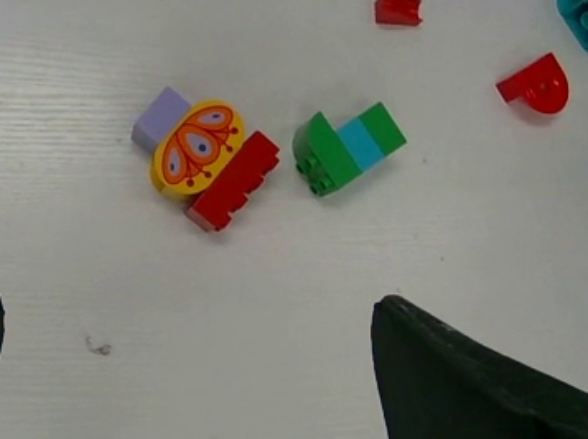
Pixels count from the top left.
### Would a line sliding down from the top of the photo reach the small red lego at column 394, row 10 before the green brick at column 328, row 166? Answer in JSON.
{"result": "yes"}

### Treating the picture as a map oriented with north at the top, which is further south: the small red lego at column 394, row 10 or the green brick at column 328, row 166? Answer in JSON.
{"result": "the green brick"}

